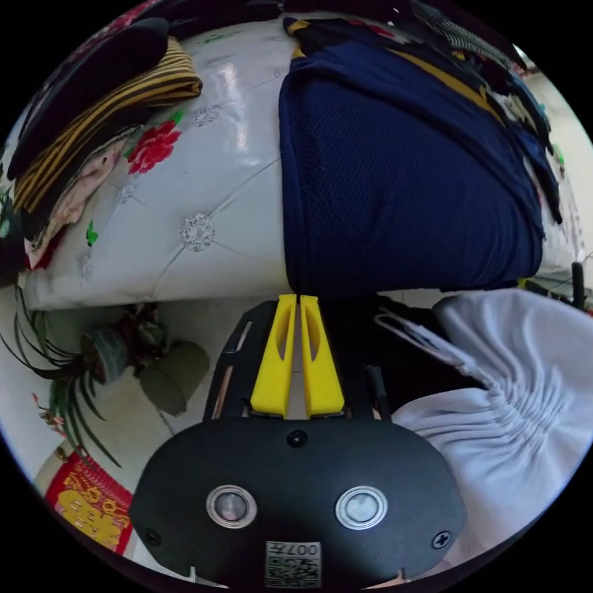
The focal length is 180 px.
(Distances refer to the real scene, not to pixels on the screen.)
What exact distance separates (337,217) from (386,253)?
55mm

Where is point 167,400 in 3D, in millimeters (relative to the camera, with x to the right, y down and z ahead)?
(-554, 442, 593)

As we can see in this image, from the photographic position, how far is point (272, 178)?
0.131m

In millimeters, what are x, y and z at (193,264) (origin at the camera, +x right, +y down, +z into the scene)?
(-90, -28, 145)

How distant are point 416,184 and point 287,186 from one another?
0.388 ft

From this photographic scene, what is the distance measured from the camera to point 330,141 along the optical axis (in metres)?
0.121

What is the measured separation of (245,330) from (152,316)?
1082 millimetres

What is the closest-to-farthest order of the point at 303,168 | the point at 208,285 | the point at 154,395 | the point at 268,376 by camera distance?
1. the point at 268,376
2. the point at 303,168
3. the point at 208,285
4. the point at 154,395

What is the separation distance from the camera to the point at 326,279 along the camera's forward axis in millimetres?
162

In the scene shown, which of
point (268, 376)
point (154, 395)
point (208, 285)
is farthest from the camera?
point (154, 395)

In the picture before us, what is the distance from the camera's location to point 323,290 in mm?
173

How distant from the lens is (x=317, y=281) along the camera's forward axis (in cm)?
16.3

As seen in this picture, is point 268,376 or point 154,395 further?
point 154,395

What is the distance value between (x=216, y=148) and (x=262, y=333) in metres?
0.171

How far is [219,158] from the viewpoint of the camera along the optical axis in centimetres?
12.9

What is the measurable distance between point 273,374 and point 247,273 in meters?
0.105

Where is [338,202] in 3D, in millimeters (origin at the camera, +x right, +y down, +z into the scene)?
(33, -74, 130)

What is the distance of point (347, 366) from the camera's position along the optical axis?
7.4 centimetres

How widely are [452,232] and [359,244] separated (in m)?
0.111

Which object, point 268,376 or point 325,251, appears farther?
point 325,251

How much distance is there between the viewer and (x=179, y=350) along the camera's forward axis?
817 millimetres

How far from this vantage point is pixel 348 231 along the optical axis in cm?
13.8

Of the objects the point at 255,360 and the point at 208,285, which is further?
the point at 208,285
